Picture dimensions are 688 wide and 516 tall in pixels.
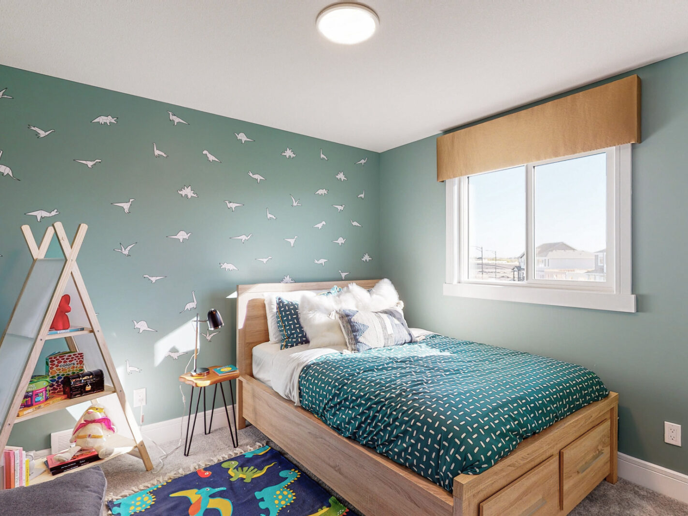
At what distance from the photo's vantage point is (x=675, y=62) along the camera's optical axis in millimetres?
2182

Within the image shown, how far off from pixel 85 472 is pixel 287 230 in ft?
7.52

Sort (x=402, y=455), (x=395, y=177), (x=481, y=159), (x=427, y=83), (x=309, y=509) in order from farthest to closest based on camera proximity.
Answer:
1. (x=395, y=177)
2. (x=481, y=159)
3. (x=427, y=83)
4. (x=309, y=509)
5. (x=402, y=455)

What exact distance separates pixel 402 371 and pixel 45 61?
8.75ft

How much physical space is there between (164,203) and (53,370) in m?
1.23

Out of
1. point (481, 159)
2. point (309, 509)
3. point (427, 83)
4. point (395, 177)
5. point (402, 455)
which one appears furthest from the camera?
point (395, 177)

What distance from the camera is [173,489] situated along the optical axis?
218 cm

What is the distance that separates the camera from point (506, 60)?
87.1 inches

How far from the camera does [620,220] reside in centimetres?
238

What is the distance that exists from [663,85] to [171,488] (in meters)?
3.53

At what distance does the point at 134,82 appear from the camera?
2521mm

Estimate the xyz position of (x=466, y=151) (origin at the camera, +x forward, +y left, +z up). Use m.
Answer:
(3.17, -0.97, 0.84)

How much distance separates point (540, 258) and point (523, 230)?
24 cm

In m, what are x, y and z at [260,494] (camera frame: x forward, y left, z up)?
(2.13, 0.45, -1.27)

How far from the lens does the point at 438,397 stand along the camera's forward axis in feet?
5.71

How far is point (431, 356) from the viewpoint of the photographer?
2.51m

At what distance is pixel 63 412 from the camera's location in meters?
2.42

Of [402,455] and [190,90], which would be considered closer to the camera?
[402,455]

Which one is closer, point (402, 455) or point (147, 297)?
point (402, 455)

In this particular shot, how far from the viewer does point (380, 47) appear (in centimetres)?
208

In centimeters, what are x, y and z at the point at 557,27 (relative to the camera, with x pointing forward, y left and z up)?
(190, -102, 110)

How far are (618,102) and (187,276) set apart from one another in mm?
2996

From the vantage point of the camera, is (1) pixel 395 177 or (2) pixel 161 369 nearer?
(2) pixel 161 369
